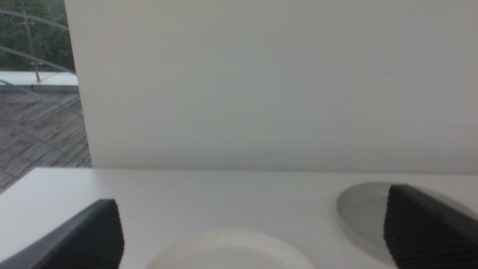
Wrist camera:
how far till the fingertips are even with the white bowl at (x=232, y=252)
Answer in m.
0.234

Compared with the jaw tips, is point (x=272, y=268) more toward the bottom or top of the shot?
bottom

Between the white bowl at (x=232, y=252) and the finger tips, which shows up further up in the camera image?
the finger tips

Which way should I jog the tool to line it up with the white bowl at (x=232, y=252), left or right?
left

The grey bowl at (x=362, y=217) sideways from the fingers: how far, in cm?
right 17.3

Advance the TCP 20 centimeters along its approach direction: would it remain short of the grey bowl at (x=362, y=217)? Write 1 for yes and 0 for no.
1

